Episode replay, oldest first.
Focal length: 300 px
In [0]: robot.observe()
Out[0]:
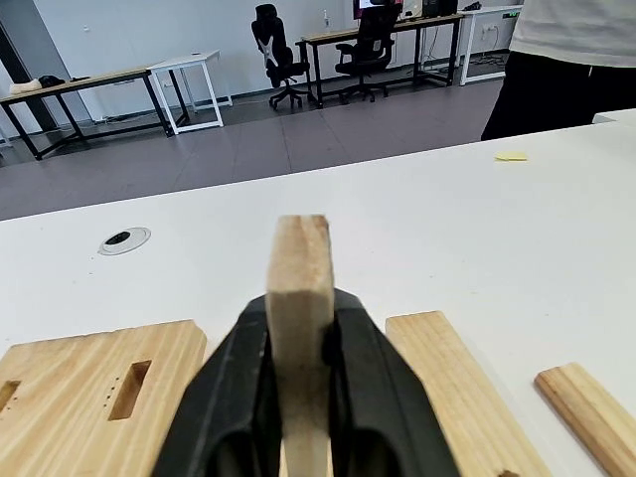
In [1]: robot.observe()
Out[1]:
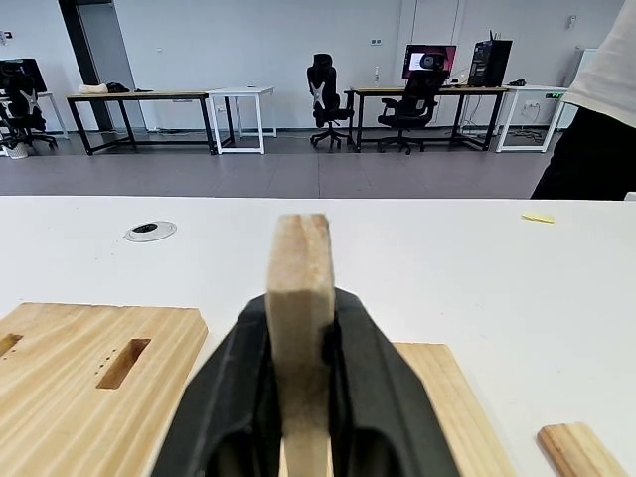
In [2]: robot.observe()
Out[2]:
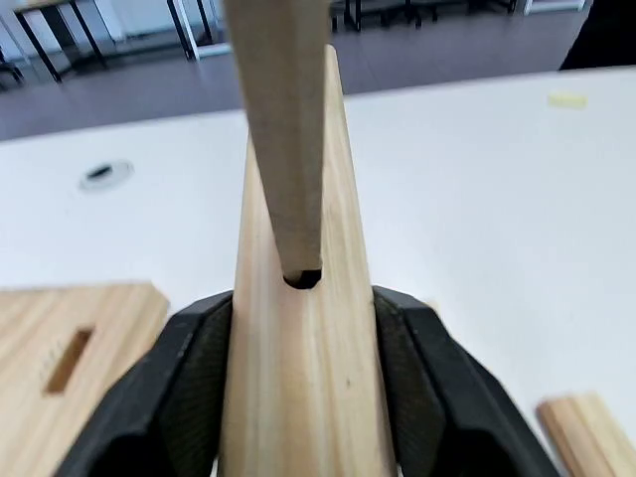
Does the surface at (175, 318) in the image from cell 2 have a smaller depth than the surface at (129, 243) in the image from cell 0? Yes
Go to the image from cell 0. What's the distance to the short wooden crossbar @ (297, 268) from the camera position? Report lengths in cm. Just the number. 6.5
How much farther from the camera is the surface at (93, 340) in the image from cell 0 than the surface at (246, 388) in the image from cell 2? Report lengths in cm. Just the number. 11.5
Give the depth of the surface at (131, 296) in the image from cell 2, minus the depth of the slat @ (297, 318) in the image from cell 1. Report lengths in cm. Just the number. 7.8
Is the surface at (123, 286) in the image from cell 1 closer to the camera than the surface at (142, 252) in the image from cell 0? Yes
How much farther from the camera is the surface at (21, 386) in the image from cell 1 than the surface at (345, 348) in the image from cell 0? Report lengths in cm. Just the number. 6.3
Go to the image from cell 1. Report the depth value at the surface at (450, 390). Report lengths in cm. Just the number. 13.7
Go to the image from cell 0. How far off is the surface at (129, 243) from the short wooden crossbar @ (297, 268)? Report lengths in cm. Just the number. 33.7
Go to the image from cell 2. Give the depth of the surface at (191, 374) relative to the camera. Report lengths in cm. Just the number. 6.1
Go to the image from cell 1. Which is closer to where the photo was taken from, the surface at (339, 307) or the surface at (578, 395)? surface at (339, 307)
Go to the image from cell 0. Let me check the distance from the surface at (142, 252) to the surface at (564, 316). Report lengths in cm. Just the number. 36.4
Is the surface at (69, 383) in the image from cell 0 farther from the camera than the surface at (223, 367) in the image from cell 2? Yes
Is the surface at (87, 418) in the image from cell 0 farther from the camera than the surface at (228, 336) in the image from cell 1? Yes
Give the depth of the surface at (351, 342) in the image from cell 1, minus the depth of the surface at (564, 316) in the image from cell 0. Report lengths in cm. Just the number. -12.6
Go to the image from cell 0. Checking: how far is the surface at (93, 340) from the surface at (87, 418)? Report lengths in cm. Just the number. 5.5
